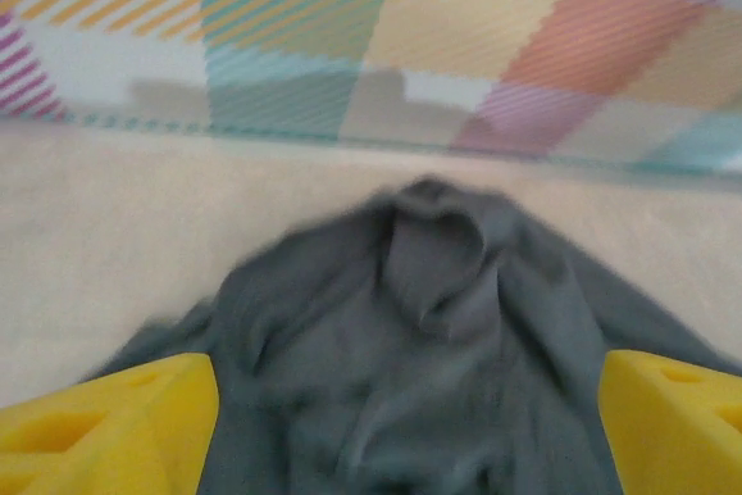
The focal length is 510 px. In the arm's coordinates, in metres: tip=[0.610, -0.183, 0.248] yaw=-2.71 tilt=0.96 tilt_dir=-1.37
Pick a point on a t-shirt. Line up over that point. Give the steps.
T-shirt: at (423, 367)
Going straight down, the gripper lands at: (285, 422)
Error right in the image ≈ 0.076 m
Error up in the image ≈ 0.030 m
Image right, in the arm's axes = (cos(yaw), sin(yaw)) = (cos(-2.71), sin(-2.71)) = (-0.908, -0.418)
Image up, in the arm's axes = (-sin(yaw), cos(yaw)) = (0.418, -0.908)
Move = error right × image right + error up × image up = 0.076 × (-0.908, -0.418) + 0.030 × (0.418, -0.908) = (-0.056, -0.059) m
Goal = tip + move = (0.610, -0.183) + (-0.056, -0.059) = (0.554, -0.242) m
Length of the move = √((-0.056)² + (-0.059)²) = 0.081 m
Already lined up (within 0.02 m)? 0.081 ≥ 0.02, so no
